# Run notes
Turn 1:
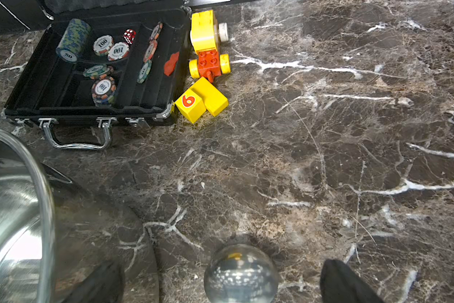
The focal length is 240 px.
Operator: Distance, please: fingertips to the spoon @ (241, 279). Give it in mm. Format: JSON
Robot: {"result_mm": 155}
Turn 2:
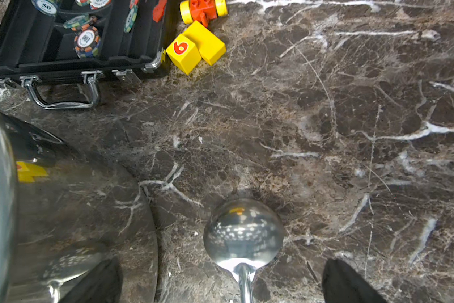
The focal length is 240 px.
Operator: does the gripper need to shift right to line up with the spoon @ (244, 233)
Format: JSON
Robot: {"result": true}
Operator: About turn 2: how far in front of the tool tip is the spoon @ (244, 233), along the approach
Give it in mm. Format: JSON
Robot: {"result_mm": 86}
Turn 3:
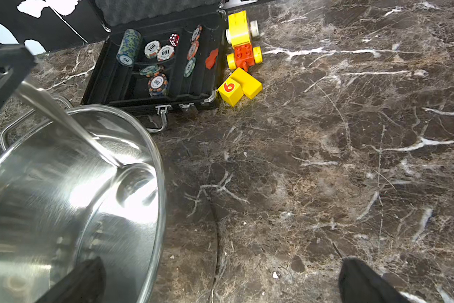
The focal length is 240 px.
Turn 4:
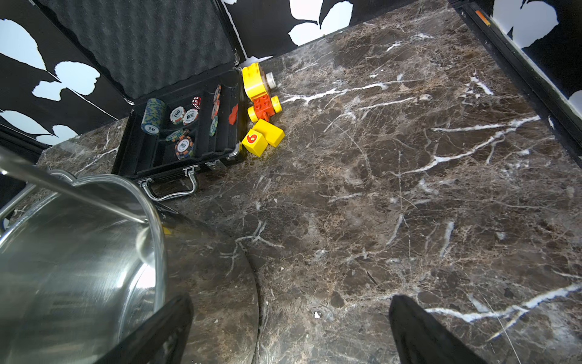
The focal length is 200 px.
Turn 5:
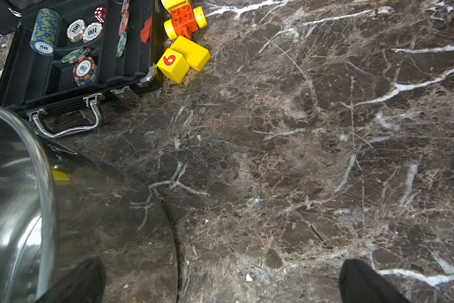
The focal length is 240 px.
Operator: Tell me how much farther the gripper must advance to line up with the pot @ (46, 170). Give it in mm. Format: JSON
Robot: {"result_mm": 54}
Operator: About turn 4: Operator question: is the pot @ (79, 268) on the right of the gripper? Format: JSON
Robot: {"result": false}
